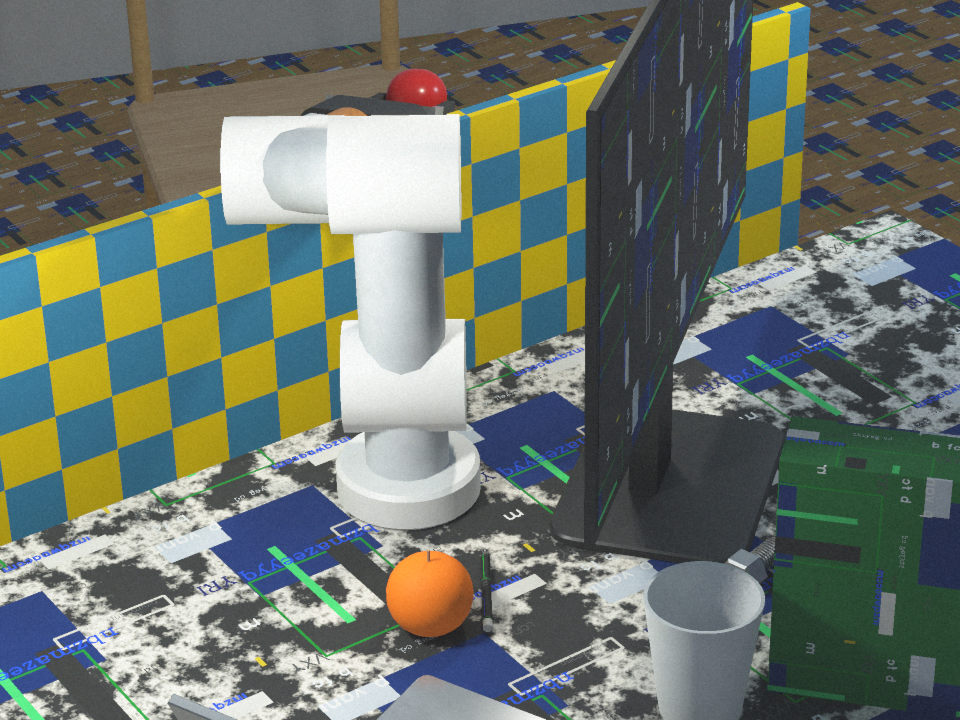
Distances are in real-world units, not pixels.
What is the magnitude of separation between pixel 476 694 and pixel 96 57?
3212mm

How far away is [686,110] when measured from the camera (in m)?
2.029

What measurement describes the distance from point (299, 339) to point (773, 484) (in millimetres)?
507

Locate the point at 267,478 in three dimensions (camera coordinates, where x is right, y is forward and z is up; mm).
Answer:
(-186, 2235, -104)

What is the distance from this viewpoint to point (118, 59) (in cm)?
497.9

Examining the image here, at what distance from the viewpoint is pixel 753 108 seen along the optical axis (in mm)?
2681

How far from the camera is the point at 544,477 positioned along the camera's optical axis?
7.314ft

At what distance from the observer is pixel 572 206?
8.494ft

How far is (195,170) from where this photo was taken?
3624 millimetres

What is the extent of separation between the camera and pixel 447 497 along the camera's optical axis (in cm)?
215.5

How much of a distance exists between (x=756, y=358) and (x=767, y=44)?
1.374 feet

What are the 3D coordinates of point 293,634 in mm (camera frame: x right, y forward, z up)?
(-149, 2044, -220)

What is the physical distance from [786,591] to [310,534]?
447 mm

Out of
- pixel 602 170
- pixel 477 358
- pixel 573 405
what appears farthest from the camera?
pixel 477 358

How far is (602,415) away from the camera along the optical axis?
1.867 m

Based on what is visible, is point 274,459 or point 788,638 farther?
point 274,459
